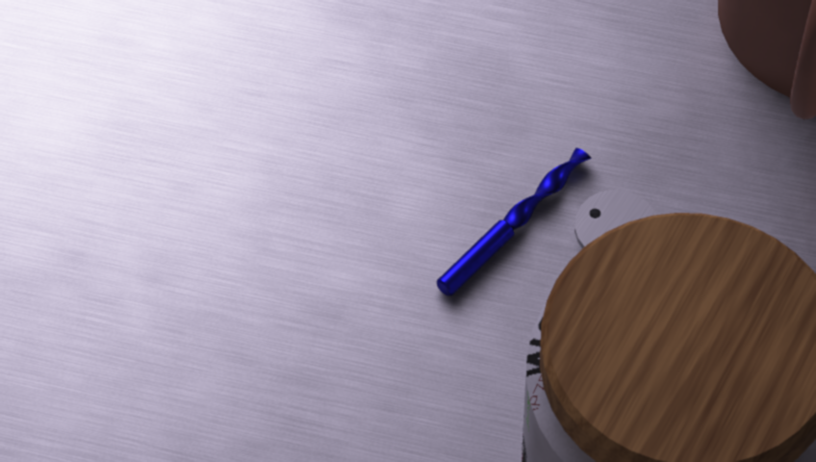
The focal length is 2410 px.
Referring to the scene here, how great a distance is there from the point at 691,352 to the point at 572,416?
3.7 centimetres

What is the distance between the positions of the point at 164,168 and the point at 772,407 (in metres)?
0.274

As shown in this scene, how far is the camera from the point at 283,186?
2.693 feet

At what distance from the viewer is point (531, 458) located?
67.5 cm

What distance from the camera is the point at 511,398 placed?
0.776 m

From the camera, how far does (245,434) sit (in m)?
0.771

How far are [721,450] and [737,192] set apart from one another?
20.8cm

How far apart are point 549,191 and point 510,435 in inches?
3.56

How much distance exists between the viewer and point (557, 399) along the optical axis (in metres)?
0.635

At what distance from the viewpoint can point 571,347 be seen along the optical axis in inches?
25.19

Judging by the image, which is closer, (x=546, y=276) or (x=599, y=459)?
(x=599, y=459)

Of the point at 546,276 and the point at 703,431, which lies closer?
the point at 703,431

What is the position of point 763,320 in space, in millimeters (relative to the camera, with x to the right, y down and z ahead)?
(95, 24, 643)

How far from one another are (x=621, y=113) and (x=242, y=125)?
0.430 feet

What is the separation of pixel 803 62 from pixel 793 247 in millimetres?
74

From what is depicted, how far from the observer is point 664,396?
24.87 inches

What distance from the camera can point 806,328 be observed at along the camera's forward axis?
642 millimetres

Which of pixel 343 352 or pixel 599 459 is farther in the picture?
pixel 343 352

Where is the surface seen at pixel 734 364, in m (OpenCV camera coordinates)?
(0.086, 0.035, 0.636)

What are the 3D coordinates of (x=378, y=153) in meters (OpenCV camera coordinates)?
(-0.010, -0.027, 0.827)

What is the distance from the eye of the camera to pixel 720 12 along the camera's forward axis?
85.1cm
